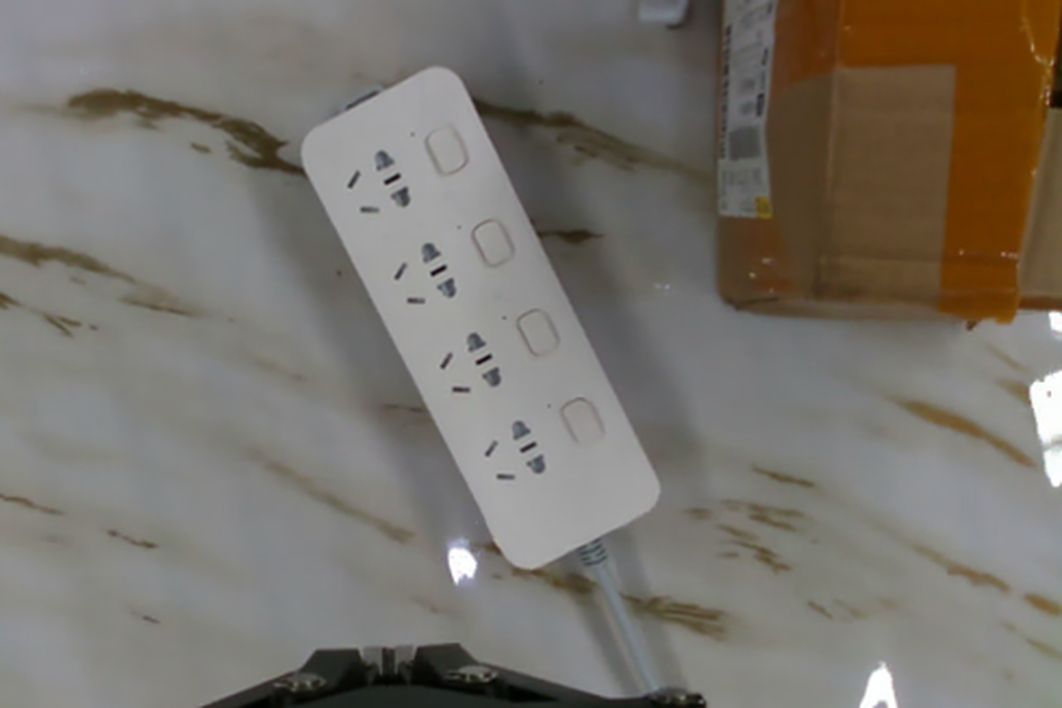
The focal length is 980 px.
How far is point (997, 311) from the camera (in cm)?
28.9
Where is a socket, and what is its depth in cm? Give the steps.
Pixel: (407, 174)
Edges: (370, 97), (591, 540)
Span in the image = sqrt((591 - 370)^2 + (540 - 97)^2) = 495 px
Actual span: about 20.8 cm
Depth = focal length * actual span / span in the image = 980 * 20.8 / 495 = 41.2 cm
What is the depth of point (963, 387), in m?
0.450
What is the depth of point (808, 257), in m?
0.308
